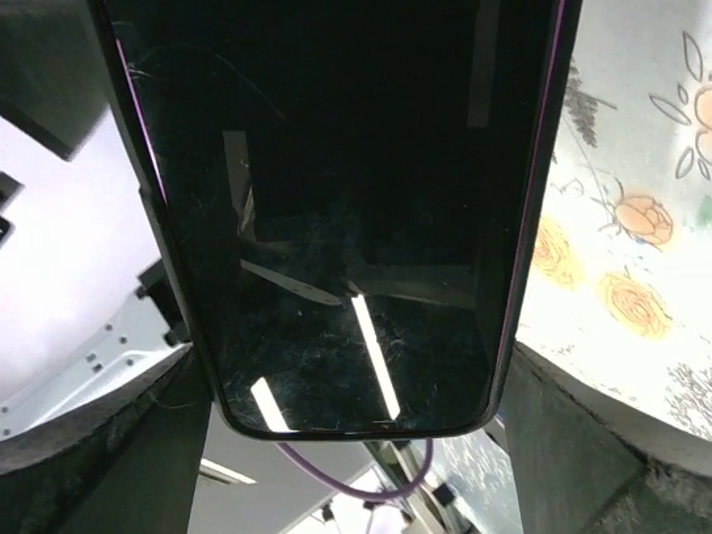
For my depth test, please say which of the spot at (x=674, y=160) and the spot at (x=245, y=168) is the farther object.
A: the spot at (x=245, y=168) B: the spot at (x=674, y=160)
B
Depth to the spot at (x=349, y=323), please.
A: 123 mm B: 515 mm C: 252 mm
A
Which is nearer to the camera, would you say: the spot at (x=450, y=525) or the spot at (x=536, y=196)?
A: the spot at (x=450, y=525) B: the spot at (x=536, y=196)
B
the depth at the spot at (x=578, y=324)?
A: 1917 mm B: 457 mm C: 223 mm D: 936 mm
C
Does the spot at (x=555, y=348) fall at a range of less than 100 mm from the camera?
A: No B: Yes
A
